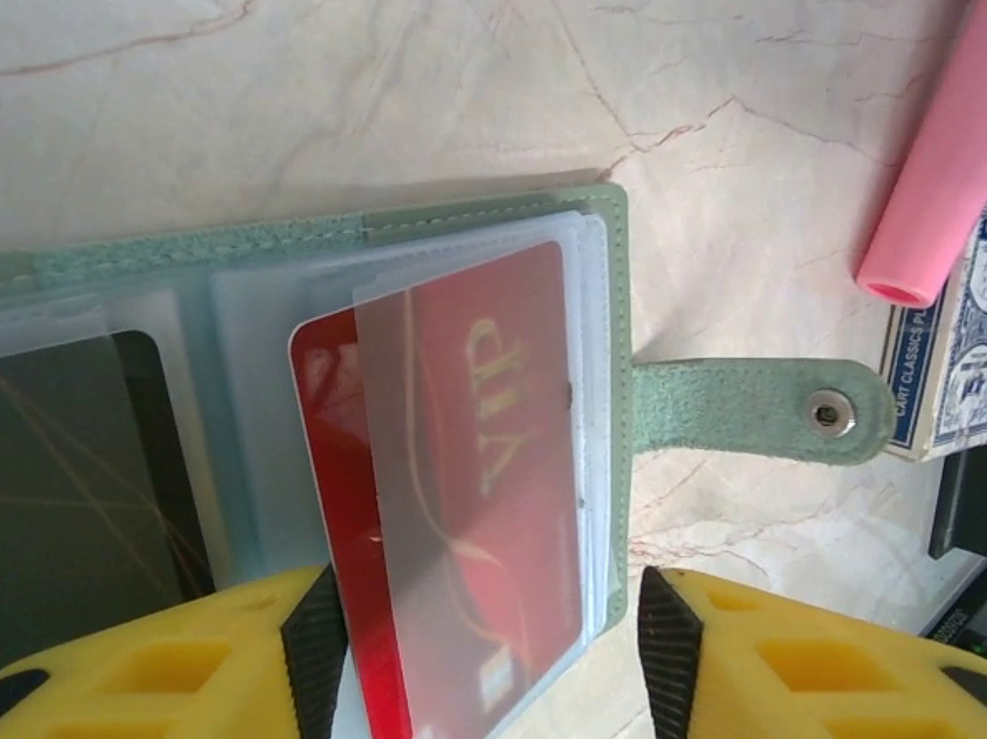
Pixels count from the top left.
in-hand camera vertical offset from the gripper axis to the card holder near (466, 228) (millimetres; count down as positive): -42
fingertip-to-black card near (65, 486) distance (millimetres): 58
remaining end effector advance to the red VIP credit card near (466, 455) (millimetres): 19
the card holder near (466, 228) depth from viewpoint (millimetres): 115
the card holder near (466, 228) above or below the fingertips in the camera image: above
